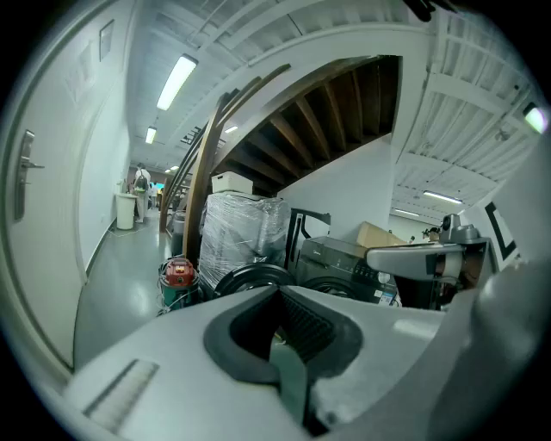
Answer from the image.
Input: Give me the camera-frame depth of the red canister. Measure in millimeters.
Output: 767 mm from the camera.
